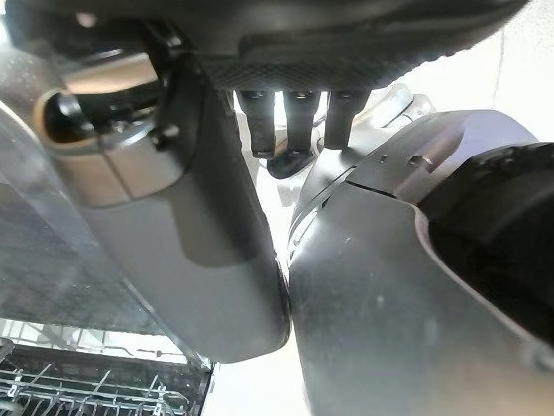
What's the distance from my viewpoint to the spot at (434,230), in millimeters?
That's 78 millimeters.
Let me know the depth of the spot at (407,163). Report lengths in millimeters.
Depth: 103 millimeters.
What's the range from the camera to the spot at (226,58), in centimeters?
Close to 6.2 centimeters.
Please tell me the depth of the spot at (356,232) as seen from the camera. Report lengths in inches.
Approximately 3.5 inches.
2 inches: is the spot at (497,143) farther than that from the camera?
Yes
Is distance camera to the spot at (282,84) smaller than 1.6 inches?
No
